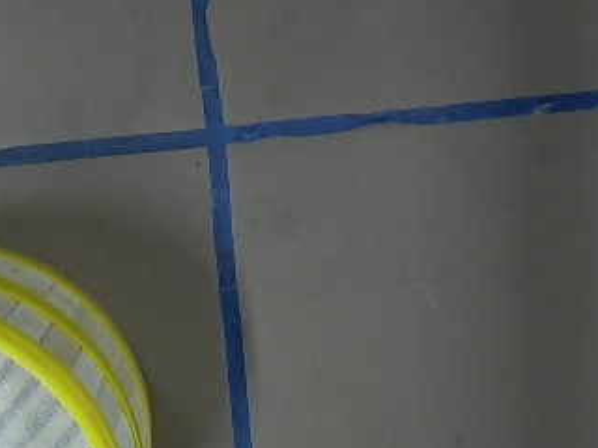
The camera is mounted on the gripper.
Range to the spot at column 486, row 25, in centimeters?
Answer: 47.4
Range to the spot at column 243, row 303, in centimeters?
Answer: 48.6
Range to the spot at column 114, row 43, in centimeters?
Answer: 45.5
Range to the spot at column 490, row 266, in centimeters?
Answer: 49.7
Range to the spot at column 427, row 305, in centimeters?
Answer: 49.7
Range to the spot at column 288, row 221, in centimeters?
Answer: 48.1
